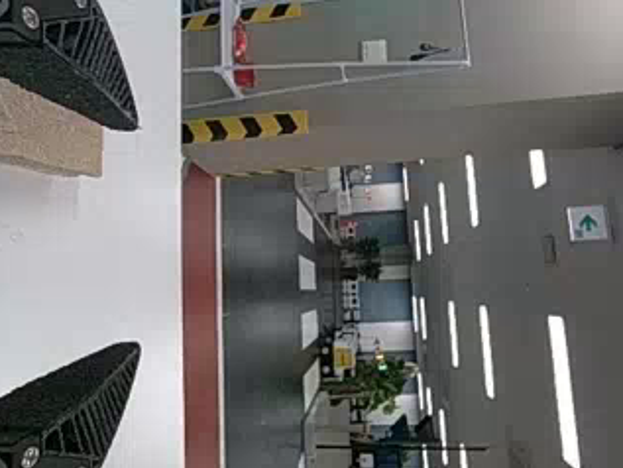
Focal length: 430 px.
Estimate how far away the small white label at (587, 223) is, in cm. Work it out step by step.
Actual size ≈ 22.5 cm
Edges: (587, 208), (589, 241)
Size in pixels = √((589 - 587)² + (241 - 208)²) = 33 px
Distance from the camera = focal length × actual size / size in pixels = 430 × 22.5 / 33 = 293.2 cm
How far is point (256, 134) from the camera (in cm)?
230.3
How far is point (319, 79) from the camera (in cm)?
225.1
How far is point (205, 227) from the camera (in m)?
2.911
